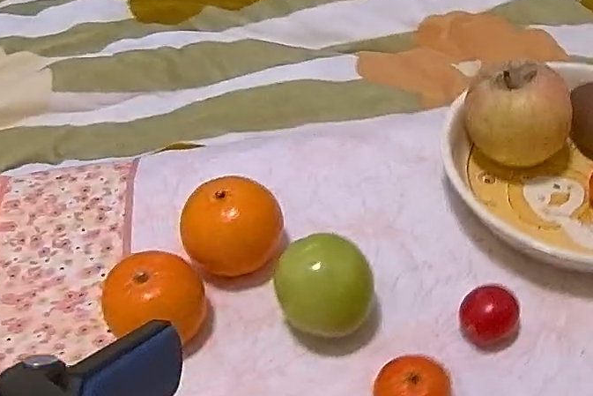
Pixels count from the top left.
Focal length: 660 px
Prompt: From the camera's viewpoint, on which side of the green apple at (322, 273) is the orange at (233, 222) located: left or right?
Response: left

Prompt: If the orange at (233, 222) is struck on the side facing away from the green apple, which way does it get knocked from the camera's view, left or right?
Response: right

